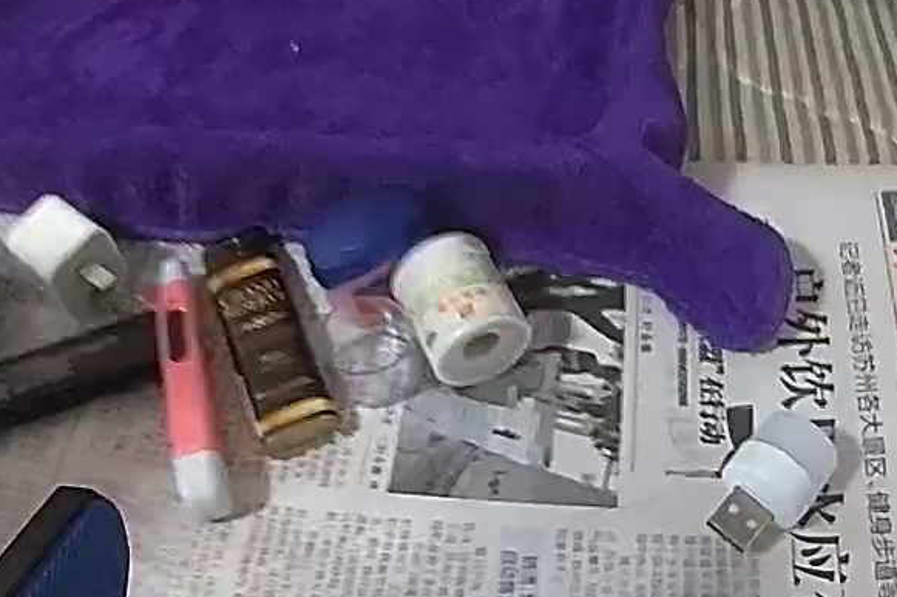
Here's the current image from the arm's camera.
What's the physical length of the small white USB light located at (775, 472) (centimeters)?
3.7 cm

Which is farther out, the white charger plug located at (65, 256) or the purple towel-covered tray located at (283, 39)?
the purple towel-covered tray

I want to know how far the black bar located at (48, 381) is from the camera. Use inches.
9.9 in

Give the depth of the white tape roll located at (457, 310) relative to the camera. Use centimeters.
24.6 cm

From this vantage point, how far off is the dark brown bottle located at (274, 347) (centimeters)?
26.1 cm

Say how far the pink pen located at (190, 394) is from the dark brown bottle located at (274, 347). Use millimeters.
28 mm

